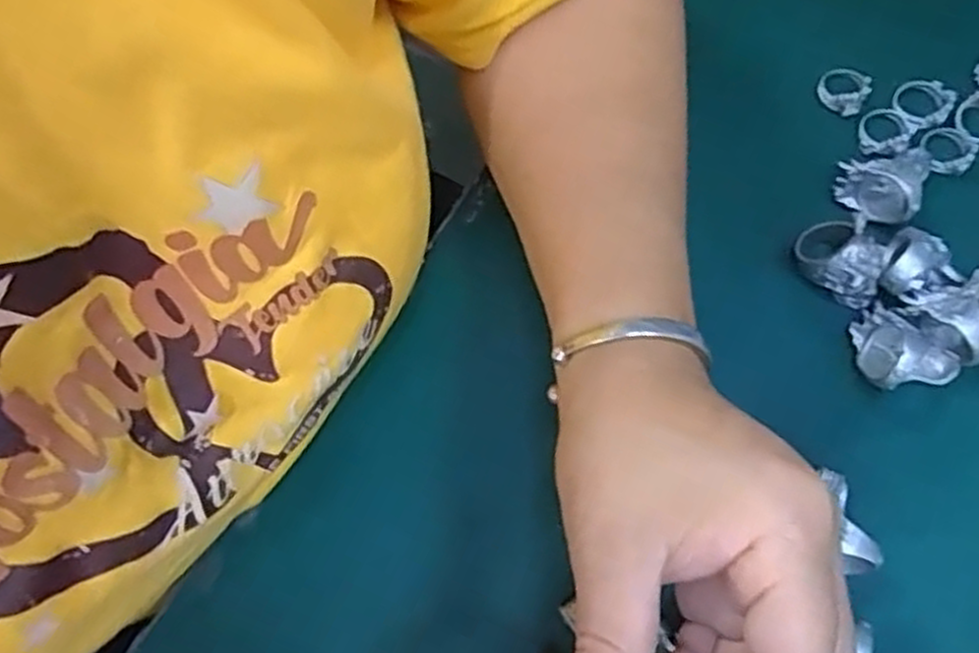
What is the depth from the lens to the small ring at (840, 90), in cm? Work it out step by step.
Edges: (815, 91), (871, 91)
Real size across the line of sight ≈ 2.5 cm
Size in the image = 871 − 815 = 56 px
Focal length ≈ 770 px
Depth = focal length × real size ÷ size in the image = 770 × 2.5 ÷ 56 = 34.4 cm
